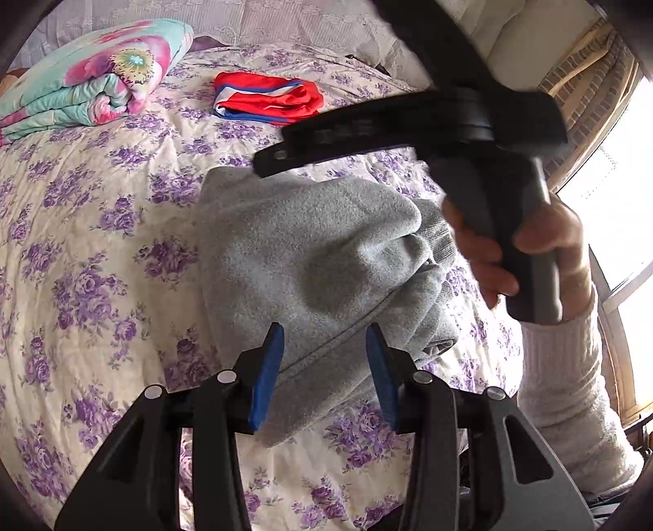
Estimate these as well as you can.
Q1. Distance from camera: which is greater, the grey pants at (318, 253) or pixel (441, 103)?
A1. Looks like the grey pants at (318, 253).

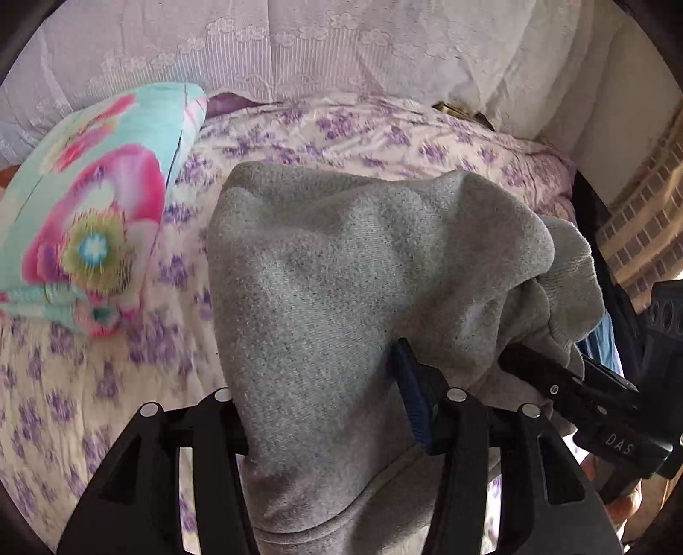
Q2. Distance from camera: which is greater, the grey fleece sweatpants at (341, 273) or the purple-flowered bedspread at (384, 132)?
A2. Looks like the purple-flowered bedspread.

